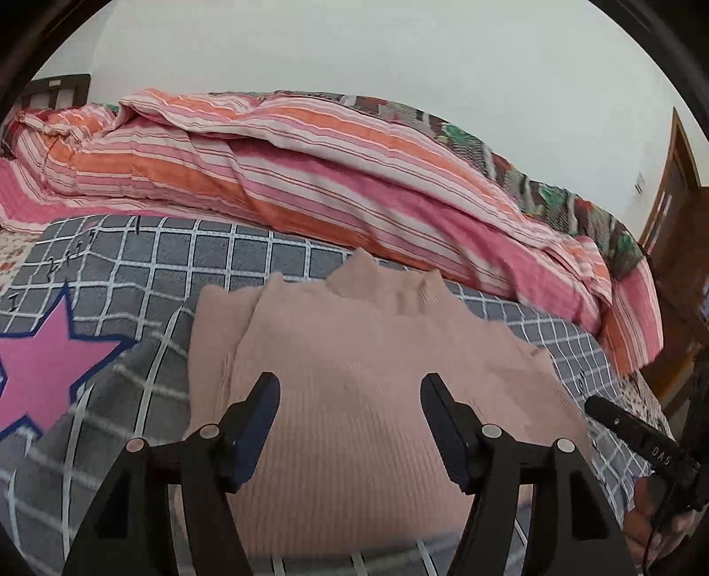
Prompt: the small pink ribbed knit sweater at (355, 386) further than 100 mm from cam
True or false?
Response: true

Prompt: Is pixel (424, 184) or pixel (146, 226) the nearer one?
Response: pixel (146, 226)

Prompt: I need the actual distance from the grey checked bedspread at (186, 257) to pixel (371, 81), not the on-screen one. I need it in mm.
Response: about 502 mm

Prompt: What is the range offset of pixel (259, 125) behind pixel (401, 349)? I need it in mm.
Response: about 36 mm

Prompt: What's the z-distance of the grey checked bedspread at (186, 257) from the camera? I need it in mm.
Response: about 242 mm

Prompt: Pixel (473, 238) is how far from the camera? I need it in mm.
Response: about 362 mm

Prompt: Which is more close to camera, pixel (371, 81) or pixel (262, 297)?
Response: pixel (262, 297)

